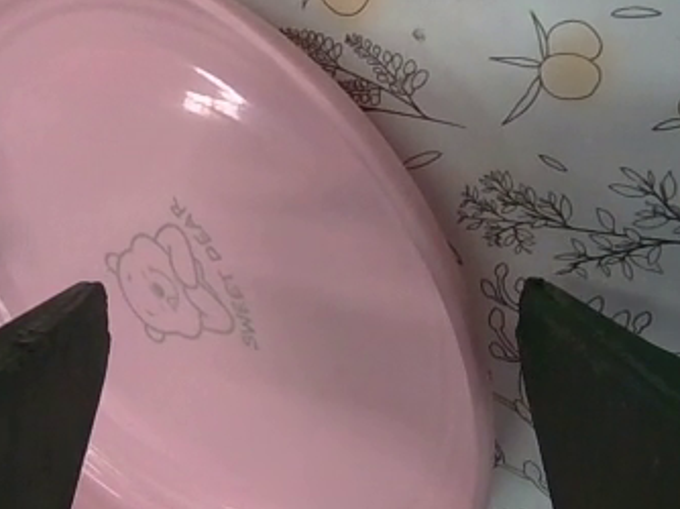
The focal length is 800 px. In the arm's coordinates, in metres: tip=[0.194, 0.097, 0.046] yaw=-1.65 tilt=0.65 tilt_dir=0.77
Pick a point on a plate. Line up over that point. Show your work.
Plate: pixel (68, 115)
Going straight down, the gripper lands at: (391, 223)
Offset right in the image ≈ -0.091 m
Offset up in the image ≈ 0.010 m
Image right, in the arm's axes = (cos(yaw), sin(yaw)) = (cos(-1.65), sin(-1.65)) = (-0.079, -0.997)
Image up, in the arm's axes = (-sin(yaw), cos(yaw)) = (0.997, -0.079)
Move = offset right * image right + offset up * image up = -0.091 * (-0.079, -0.997) + 0.010 * (0.997, -0.079) = (0.017, 0.090) m
Goal = tip + move = (0.194, 0.097) + (0.017, 0.090) = (0.211, 0.187) m
Distance to move = sqrt(0.017^2 + 0.090^2) = 0.092 m
Lined up to begin with (within 0.02 m)? 0.092 >= 0.02, so no
